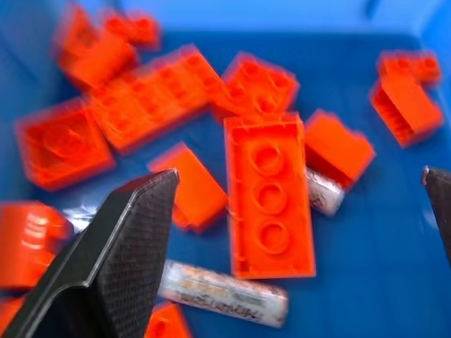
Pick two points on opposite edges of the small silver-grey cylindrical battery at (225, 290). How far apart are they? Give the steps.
Actual size ≈ 1.4 cm
Endpoints: (220, 312), (229, 276)
Size in pixels = √((229 − 220)² + (312 − 276)²) = 37 px
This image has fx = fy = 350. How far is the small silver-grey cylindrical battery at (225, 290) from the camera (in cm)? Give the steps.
Distance from the camera = focal length × actual size ÷ size in pixels = 350 × 1.4 ÷ 37 = 13.2 cm
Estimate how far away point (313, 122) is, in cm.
17.1
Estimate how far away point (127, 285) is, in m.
0.066
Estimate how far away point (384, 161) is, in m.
0.181
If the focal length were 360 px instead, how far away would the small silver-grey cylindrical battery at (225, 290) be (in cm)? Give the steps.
Distance from the camera = focal length × actual size ÷ size in pixels = 360 × 1.4 ÷ 37 = 13.6 cm
